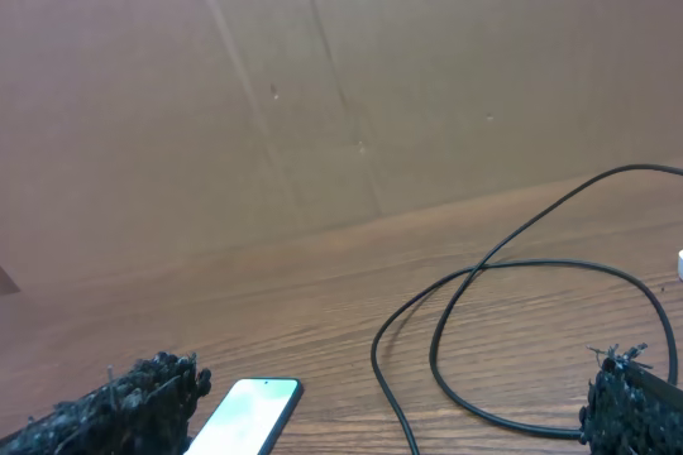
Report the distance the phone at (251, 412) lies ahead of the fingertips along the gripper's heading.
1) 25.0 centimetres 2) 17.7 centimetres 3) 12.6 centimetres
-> 2)
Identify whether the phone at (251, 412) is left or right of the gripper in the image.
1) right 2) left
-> 2)
